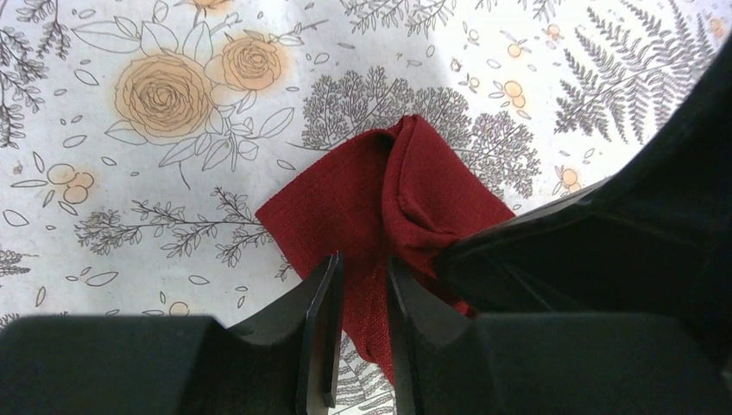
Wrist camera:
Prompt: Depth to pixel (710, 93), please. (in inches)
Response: 2.0 in.

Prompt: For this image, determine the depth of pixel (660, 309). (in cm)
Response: The camera is 7.7 cm from pixel (660, 309).

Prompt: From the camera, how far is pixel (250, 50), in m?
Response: About 0.174 m.

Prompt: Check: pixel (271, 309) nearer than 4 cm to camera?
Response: No.

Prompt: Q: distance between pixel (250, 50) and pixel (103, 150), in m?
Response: My estimate is 0.077 m.

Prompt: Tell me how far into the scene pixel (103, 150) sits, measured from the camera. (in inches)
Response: I'd say 6.0 in.

